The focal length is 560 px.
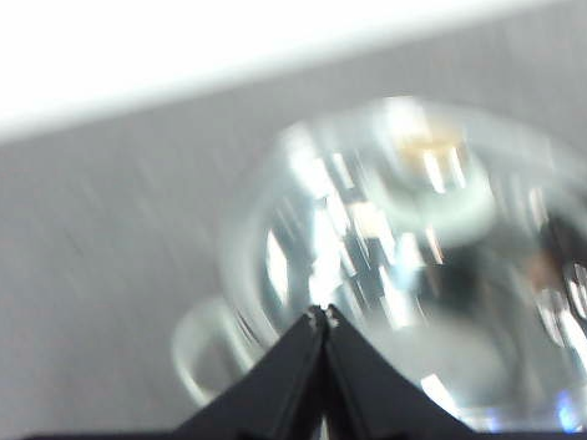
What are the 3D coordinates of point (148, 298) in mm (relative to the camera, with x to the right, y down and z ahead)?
(-121, 66, 485)

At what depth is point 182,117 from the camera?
28.07 inches

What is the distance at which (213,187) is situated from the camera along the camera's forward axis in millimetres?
599

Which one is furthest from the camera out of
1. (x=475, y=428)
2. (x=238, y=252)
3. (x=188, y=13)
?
(x=188, y=13)

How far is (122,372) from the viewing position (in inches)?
16.87

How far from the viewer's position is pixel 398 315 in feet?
1.281

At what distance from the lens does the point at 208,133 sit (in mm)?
681

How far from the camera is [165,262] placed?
1.699 feet

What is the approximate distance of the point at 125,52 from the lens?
759 millimetres

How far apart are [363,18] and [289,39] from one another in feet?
0.418

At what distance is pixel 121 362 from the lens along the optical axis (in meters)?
0.436

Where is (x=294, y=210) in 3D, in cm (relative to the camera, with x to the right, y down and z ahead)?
(0.1, -0.7, 37.9)

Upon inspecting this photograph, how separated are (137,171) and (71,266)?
149 mm

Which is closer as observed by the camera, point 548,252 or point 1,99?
point 548,252

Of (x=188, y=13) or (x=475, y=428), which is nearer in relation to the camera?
(x=475, y=428)

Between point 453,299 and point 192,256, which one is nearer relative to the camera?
point 453,299

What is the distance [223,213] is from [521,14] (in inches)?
23.40

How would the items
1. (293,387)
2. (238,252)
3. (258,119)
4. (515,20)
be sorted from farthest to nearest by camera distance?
(515,20)
(258,119)
(238,252)
(293,387)

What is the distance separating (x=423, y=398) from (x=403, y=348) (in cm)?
30.6

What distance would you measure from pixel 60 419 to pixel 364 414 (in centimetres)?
38.0

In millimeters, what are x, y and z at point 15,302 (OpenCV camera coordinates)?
(-234, 69, 495)

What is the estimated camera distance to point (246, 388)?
0.092 meters

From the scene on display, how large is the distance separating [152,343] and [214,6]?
50.5 cm
